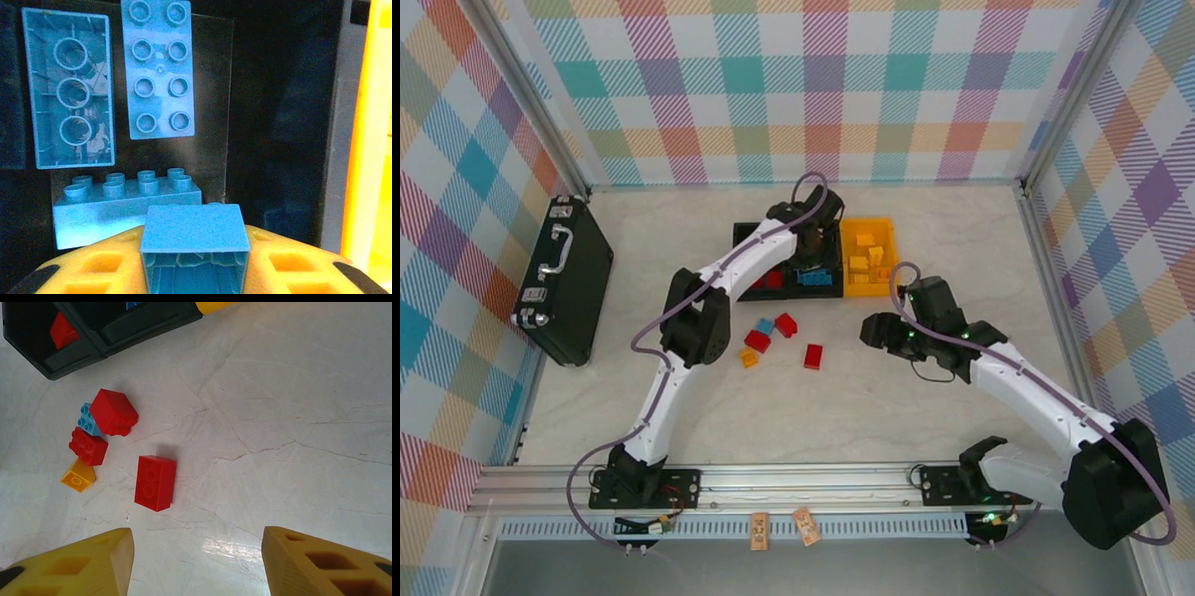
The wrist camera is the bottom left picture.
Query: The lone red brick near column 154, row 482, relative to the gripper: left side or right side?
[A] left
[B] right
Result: [A] left
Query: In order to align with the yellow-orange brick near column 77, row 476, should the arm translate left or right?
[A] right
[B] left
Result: [B] left
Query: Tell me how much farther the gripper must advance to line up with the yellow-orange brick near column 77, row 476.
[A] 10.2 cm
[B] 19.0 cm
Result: [B] 19.0 cm
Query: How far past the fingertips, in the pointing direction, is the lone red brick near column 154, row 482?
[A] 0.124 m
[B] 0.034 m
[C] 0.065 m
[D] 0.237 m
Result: [A] 0.124 m
